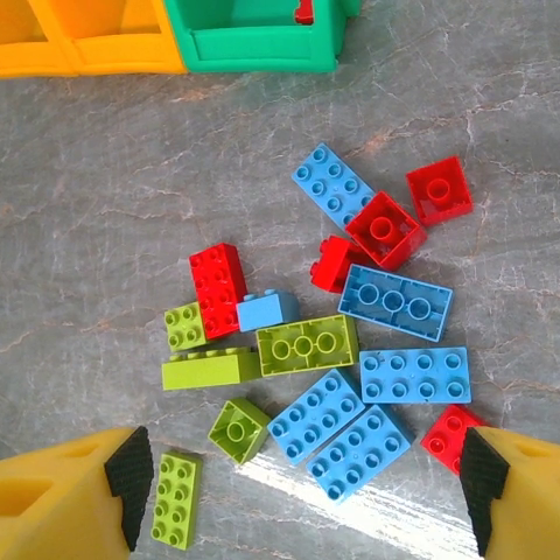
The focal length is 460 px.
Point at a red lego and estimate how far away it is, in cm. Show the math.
Location: (440, 191)
Endpoints: (431, 165), (448, 218)
Span in pixels = sqrt((448 - 431)^2 + (218 - 165)^2) = 56 px
Real span ≈ 3.4 cm
Depth = focal length * real span / span in pixels = 460 * 3.4 / 56 = 27.9 cm
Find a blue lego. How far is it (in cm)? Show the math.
Location: (404, 303)
Endpoints: (344, 288), (447, 316)
Span in pixels = sqrt((447 - 344)^2 + (316 - 288)^2) = 107 px
Real span ≈ 6.4 cm
Depth = focal length * real span / span in pixels = 460 * 6.4 / 107 = 27.5 cm
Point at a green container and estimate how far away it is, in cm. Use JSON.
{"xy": [224, 35], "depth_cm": 31.4}
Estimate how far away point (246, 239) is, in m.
0.345
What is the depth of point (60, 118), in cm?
44.0
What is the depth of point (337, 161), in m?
0.303
